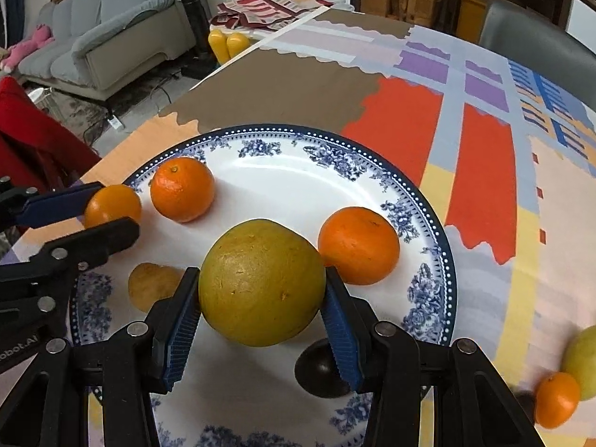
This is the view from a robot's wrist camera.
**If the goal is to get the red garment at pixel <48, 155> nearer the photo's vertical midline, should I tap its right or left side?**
left

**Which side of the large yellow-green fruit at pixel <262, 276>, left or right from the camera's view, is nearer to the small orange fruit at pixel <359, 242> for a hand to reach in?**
right

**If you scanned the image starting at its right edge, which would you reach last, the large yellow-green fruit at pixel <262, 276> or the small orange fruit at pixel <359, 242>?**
the large yellow-green fruit

